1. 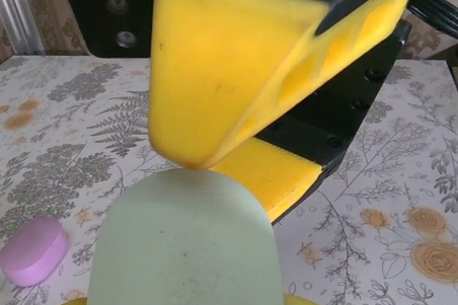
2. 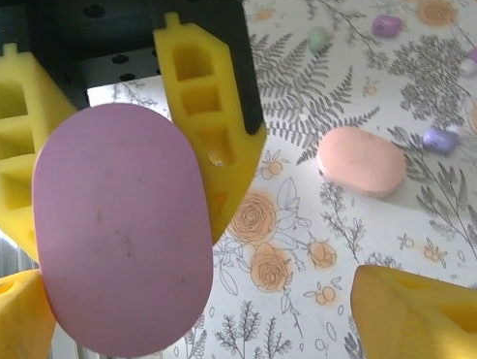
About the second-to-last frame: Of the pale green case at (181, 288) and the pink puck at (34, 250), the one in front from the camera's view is the pale green case.
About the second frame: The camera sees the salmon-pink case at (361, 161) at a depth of 26 centimeters.
